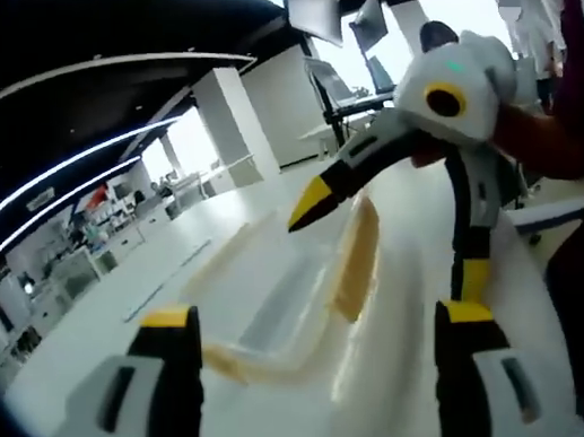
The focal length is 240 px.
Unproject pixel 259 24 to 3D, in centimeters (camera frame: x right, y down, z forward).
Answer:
(-66.9, -333.0, 308.5)

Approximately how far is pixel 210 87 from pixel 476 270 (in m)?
5.009

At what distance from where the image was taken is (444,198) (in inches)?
11.06

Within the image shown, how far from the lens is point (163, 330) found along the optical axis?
74mm

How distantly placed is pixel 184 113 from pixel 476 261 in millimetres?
6205

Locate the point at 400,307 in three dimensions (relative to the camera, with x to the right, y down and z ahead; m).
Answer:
(0.090, 0.078, 0.177)

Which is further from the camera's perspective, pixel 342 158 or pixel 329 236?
pixel 329 236

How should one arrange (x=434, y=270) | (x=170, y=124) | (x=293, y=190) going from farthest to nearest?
(x=170, y=124)
(x=293, y=190)
(x=434, y=270)

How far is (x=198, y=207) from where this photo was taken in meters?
1.164

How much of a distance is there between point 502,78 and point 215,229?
66.3cm

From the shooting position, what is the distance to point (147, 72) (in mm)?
2788

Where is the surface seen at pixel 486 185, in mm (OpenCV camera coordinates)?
(137, -20, 126)

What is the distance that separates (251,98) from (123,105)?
287.5 centimetres

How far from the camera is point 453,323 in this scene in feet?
0.245

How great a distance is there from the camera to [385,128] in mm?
172

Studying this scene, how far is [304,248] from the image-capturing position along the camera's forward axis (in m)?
0.340

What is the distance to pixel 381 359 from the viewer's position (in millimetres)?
144

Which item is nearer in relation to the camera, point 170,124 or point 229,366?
point 229,366

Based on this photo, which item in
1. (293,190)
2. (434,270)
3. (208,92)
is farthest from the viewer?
(208,92)

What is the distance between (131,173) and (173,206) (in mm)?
4909

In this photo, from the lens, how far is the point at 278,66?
437.2 centimetres

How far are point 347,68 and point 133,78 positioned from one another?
3.843 meters

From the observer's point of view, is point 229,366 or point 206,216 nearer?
point 229,366
